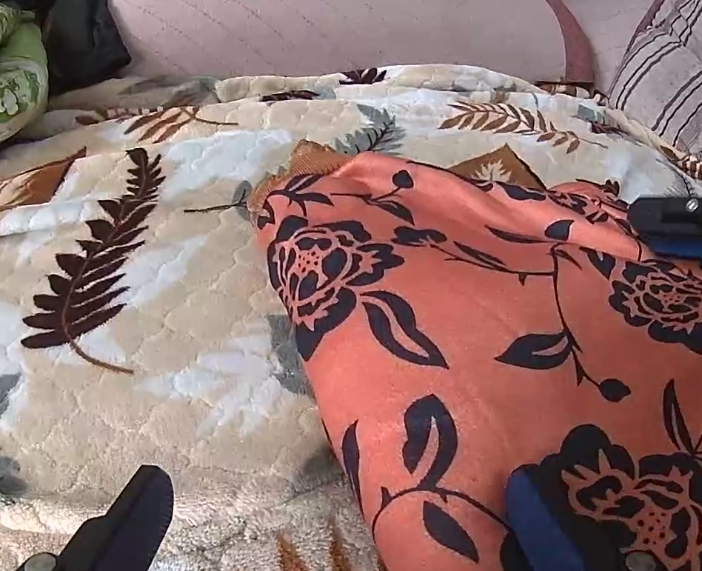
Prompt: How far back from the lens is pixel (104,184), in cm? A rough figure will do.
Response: 31

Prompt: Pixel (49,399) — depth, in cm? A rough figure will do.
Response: 17

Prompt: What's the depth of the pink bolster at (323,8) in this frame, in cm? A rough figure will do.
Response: 48

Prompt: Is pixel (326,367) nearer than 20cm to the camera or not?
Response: Yes.

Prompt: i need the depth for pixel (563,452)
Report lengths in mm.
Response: 117

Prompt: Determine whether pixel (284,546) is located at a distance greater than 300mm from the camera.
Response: No.

